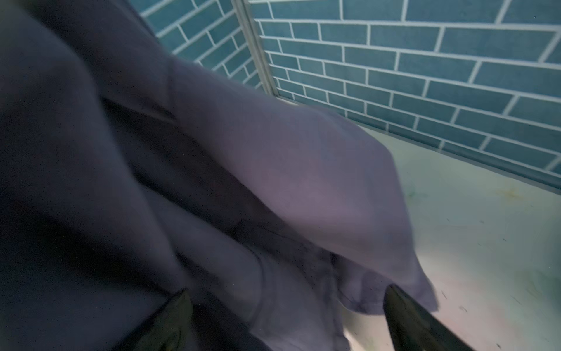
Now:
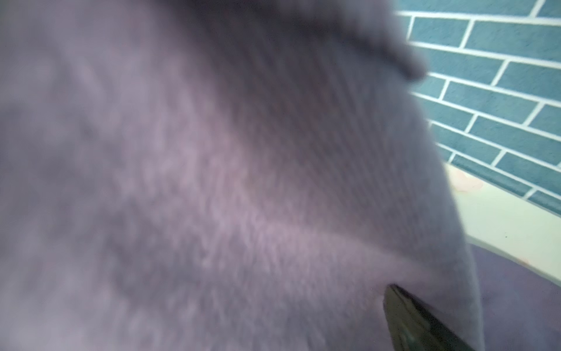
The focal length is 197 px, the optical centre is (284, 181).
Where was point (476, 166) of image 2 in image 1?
[358, 113]
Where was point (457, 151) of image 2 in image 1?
[345, 105]
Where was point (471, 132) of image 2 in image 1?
[346, 91]
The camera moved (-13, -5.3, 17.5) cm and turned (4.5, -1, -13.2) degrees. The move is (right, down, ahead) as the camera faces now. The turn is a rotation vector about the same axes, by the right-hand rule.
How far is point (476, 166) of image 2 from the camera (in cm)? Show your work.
Match in image 1: (358, 113)
Lens distortion: small
Corrected for the turn = (358, 113) rotated by (-4.5, 1, 13.2) degrees = (372, 148)
Shift in x = 372 − 476 = -104 px
Pixels from centre = 372 − 284 = 88 px
Depth = (focal length × move right − pixels from centre × move ahead) / shift = (197 × (-13) − 88 × 17.5) / (-104) = (-2561 − 1540) / (-104) = -4101 / (-104) = 39.4 cm
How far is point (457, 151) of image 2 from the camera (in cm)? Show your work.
Match in image 1: (345, 105)
Lens distortion: small
Corrected for the turn = (345, 105) rotated by (-4.5, 1, 13.2) degrees = (361, 138)
Shift in x = 361 − 457 = -96 px
Pixels from centre = 361 − 284 = 77 px
Depth = (focal length × move right − pixels from centre × move ahead) / shift = (197 × (-13) − 77 × 17.5) / (-96) = (-2561 − 1347.5) / (-96) = -3908.5 / (-96) = 40.7 cm
